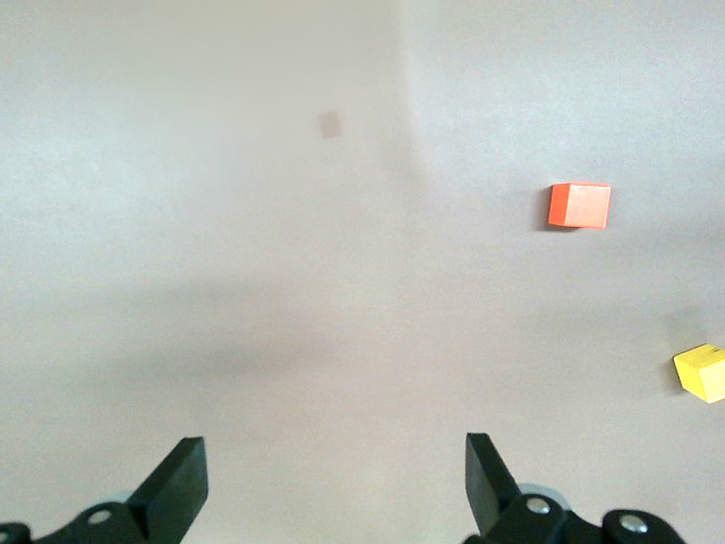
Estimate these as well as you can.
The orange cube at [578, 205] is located 0.446 meters from the end effector's fingertips.
